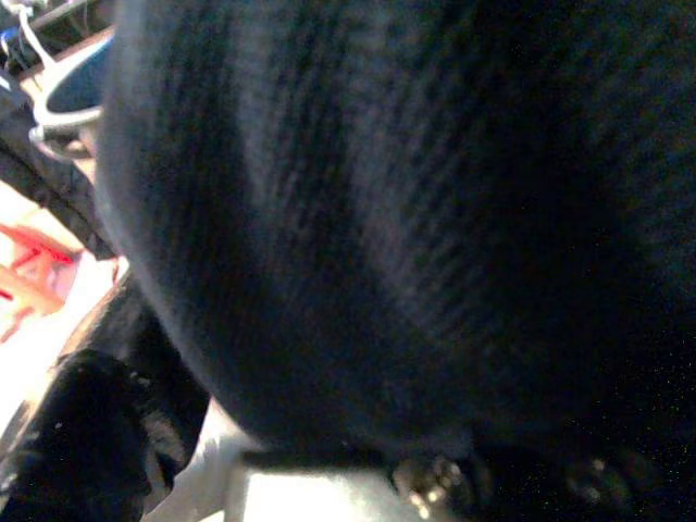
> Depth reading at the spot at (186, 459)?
about 2.6 inches
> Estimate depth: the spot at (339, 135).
about 2.0 inches
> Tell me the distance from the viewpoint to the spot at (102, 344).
about 2.2 inches
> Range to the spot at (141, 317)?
about 2.4 inches
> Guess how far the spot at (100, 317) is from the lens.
about 2.4 inches
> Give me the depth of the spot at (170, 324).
about 2.2 inches
